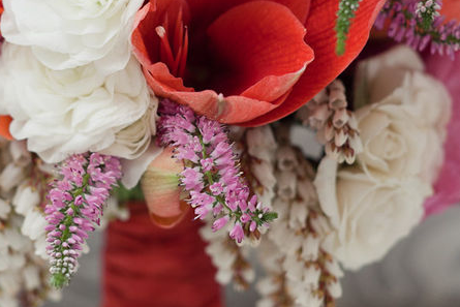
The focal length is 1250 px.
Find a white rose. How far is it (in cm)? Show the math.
Position in the image: (386, 156)
Endpoints: (355, 268), (417, 53)
Size in the image = sqrt((417 - 355)^2 + (268 - 53)^2) = 224 px
Real size ≈ 9.9 cm
Distance = focal length * real size / size in the image = 1250 * 9.9 / 224 = 55.2 cm
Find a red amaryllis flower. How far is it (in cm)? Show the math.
Position in the image: (244, 14)
Endpoints: (145, 6), (372, 23)
Size in the image = sqrt((372 - 145)^2 + (23 - 6)^2) = 228 px
Real size ≈ 9.2 cm
Distance = focal length * real size / size in the image = 1250 * 9.2 / 228 = 50.4 cm
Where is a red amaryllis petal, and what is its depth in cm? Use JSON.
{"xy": [327, 27], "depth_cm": 50.5}
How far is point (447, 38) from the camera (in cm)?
51.1
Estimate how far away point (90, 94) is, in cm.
49.3
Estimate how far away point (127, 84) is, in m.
0.491
